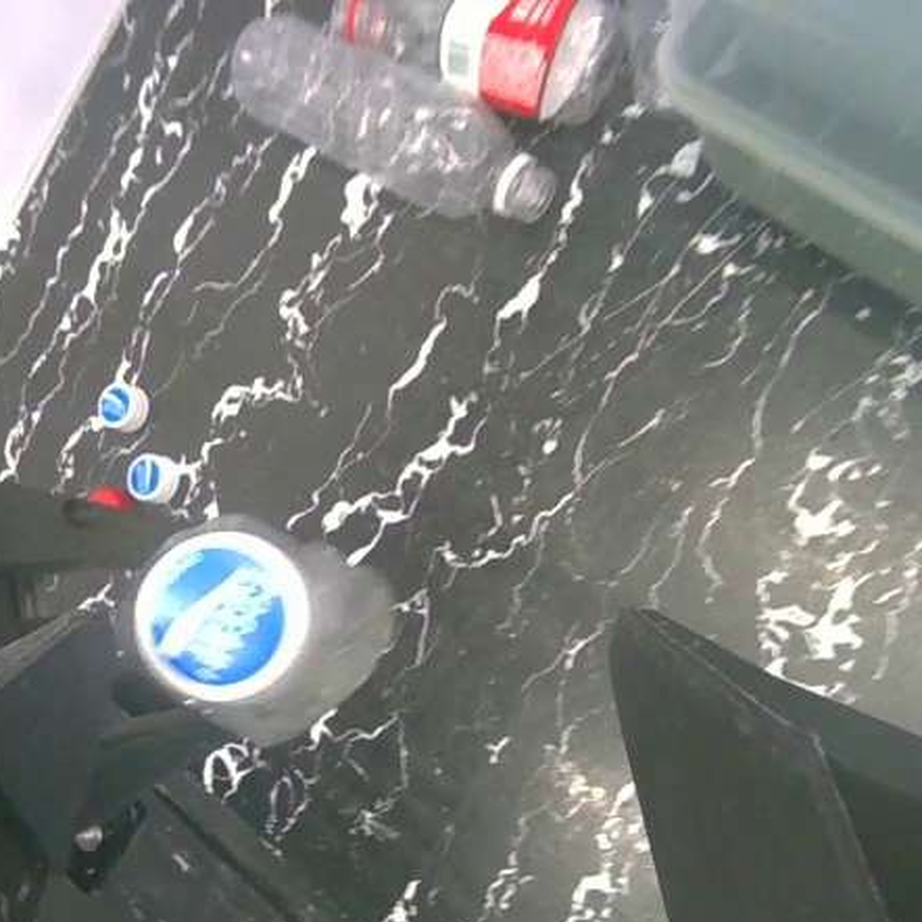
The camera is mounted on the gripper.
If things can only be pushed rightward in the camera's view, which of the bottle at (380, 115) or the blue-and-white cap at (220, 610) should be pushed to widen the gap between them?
the bottle

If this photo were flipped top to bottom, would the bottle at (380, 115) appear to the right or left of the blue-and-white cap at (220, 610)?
right

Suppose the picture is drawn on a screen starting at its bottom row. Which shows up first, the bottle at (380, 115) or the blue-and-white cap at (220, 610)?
the blue-and-white cap

